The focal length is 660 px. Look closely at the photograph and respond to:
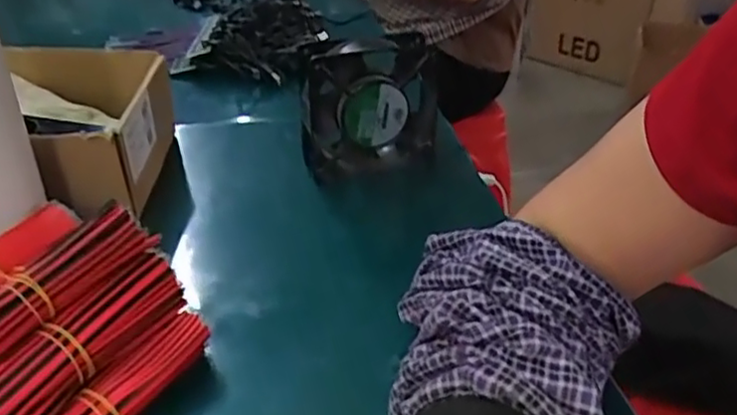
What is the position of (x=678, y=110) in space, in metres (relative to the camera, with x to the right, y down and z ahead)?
(0.145, -0.045, 0.302)

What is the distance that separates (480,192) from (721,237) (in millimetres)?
372

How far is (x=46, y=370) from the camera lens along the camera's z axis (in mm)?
346

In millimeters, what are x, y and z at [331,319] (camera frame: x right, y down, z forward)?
(-26, 81, 472)

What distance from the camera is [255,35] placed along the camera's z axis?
862mm

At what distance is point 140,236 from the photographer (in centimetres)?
39.9

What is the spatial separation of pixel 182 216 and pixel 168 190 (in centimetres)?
7.1

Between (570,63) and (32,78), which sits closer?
(32,78)

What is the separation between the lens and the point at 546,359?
31.0 cm

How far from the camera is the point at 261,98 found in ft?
2.550

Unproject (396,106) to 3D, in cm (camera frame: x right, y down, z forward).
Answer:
(2.5, -8.9, 57.7)

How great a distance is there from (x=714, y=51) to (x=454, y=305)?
16.8 centimetres

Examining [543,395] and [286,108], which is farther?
[286,108]

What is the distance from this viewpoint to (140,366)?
379 mm

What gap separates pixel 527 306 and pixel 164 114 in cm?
63.5

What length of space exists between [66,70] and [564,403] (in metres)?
0.599

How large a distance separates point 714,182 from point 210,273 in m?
0.348

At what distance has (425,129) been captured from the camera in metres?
0.609

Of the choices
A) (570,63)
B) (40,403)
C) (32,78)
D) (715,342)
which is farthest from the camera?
(570,63)

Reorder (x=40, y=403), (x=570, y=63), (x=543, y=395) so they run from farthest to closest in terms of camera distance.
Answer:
(x=570, y=63)
(x=40, y=403)
(x=543, y=395)

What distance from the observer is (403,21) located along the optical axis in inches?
45.43

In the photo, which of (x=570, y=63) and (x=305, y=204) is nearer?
(x=305, y=204)

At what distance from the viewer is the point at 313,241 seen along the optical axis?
61.2 centimetres
